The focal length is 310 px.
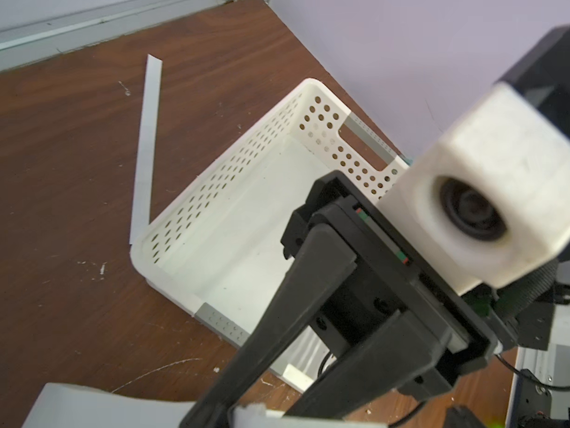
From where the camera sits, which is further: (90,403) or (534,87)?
(90,403)

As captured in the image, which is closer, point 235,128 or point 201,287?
point 201,287

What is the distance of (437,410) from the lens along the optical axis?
0.366 meters

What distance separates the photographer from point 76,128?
353 millimetres

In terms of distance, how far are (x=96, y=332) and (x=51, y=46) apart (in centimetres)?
28.3

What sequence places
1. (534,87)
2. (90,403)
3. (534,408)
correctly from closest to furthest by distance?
(534,87) < (90,403) < (534,408)

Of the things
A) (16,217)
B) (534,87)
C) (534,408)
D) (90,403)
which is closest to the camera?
(534,87)

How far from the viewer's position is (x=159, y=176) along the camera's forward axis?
1.186 ft

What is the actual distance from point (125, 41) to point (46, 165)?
179 mm

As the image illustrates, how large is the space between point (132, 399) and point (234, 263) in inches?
5.48

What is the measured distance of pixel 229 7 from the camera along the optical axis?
0.517 m

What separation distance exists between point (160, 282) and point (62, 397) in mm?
102

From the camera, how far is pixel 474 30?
16.75 inches

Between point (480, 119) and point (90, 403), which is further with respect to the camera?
point (90, 403)

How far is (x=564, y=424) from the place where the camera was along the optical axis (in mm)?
358

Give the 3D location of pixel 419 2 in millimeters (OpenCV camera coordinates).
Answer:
(206, -299, 457)

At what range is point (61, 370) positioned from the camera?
0.270 m

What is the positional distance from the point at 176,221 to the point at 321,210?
0.200 meters

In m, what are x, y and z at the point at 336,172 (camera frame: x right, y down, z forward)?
(0.025, -0.017, 0.144)

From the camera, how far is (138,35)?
0.429 meters

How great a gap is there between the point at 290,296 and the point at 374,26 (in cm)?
53.8

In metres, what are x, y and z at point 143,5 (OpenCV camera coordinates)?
(-0.170, -0.242, 0.433)

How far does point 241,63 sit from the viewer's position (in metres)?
0.478
